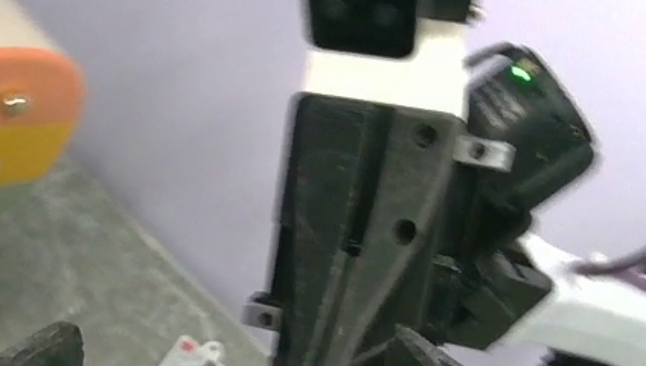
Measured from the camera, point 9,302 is sixty-six centimetres away.
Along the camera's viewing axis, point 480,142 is twenty-four centimetres out.
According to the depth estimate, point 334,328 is nineteen centimetres from the camera.
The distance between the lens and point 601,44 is seventy-seven centimetres.
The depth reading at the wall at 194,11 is eighty-six centimetres.
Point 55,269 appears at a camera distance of seventy-four centimetres.
